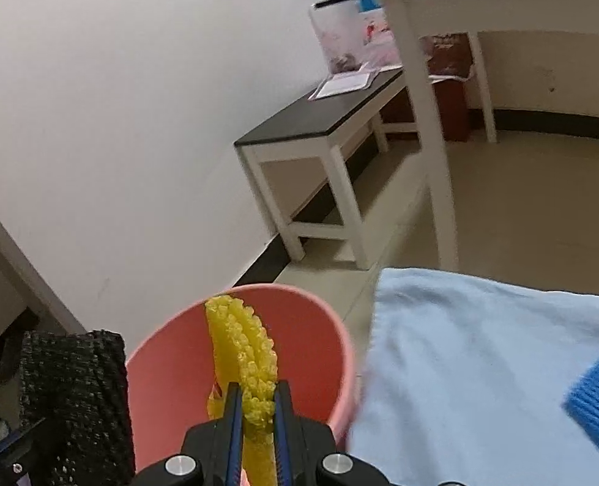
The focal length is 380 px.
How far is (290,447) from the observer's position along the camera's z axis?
8.1 cm

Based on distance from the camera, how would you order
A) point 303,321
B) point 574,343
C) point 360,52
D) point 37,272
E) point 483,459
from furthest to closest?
1. point 360,52
2. point 37,272
3. point 303,321
4. point 574,343
5. point 483,459

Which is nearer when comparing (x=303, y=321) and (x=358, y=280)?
(x=303, y=321)

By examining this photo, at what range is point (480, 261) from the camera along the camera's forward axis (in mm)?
1019

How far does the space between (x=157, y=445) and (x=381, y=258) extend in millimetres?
941

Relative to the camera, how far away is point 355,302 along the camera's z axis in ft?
3.349

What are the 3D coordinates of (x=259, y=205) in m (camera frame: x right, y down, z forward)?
(-0.121, -0.118, 1.158)

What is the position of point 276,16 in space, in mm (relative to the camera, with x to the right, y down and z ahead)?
(-59, -812, 1164)

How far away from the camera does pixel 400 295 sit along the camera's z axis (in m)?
0.317

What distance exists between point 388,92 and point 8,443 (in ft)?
4.234

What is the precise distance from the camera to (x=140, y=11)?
758 mm

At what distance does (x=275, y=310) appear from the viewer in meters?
0.341

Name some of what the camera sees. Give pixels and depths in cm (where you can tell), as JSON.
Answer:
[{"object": "yellow foam net", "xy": [247, 367]}, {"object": "blue-clothed table", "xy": [475, 373], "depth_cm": 23.5}]

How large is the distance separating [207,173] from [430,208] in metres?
0.772

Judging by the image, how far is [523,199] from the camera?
1.167m

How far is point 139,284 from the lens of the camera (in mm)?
831

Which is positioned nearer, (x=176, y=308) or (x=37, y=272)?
(x=37, y=272)

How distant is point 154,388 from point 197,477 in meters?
0.302
